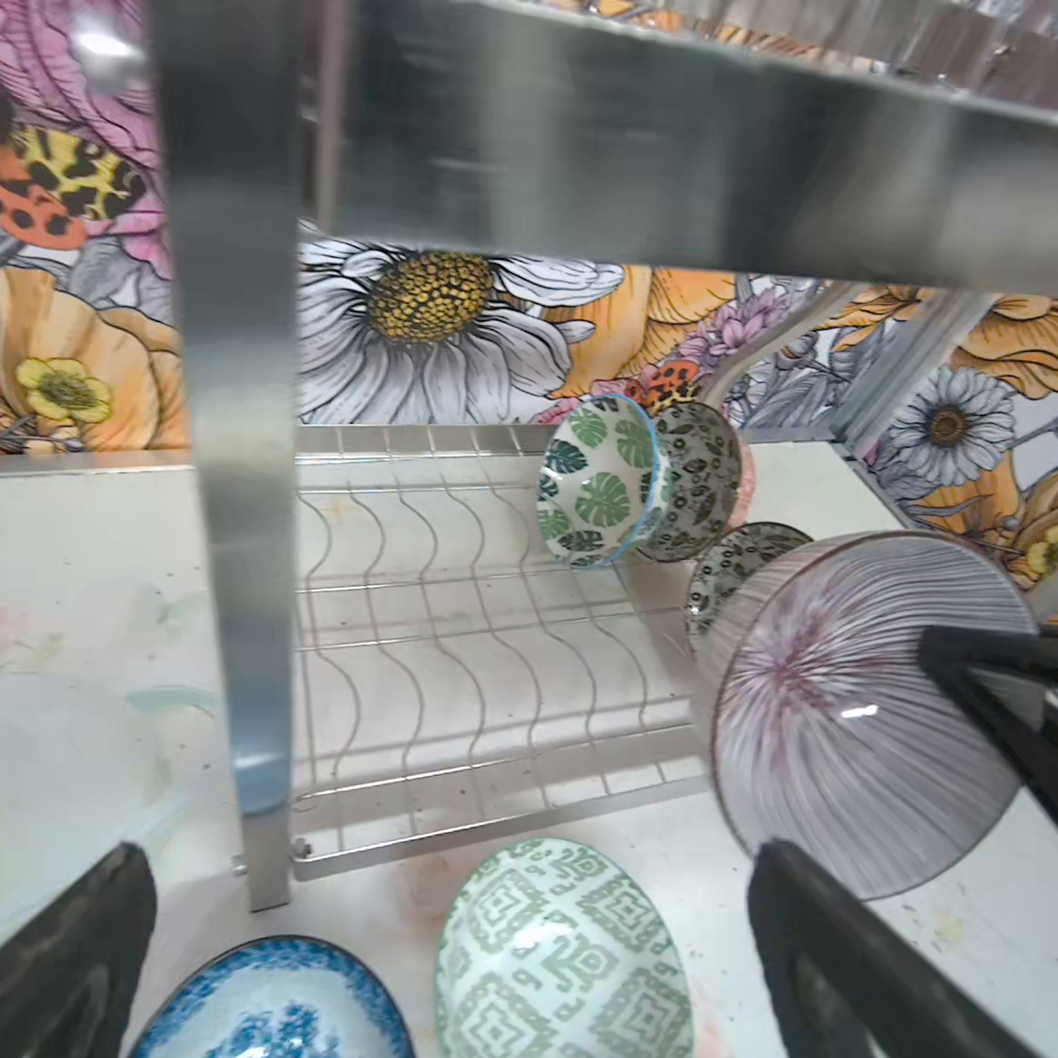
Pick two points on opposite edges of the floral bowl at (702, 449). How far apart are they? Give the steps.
Actual span ~ 11.4 cm
Opposite edges: (685, 558), (703, 404)
Apparent span = sqrt((703 - 685)**2 + (558 - 404)**2) = 155 px
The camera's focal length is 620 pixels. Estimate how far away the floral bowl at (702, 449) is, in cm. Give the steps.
Distance = focal length * actual span / apparent span = 620 * 11.4 / 155 = 45.6 cm
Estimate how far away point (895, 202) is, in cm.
11.1
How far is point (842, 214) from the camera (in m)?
0.110
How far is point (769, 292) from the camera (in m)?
0.599
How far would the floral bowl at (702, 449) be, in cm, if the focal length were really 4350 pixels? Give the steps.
Distance = focal length * actual span / apparent span = 4350 * 11.4 / 155 = 319.9 cm
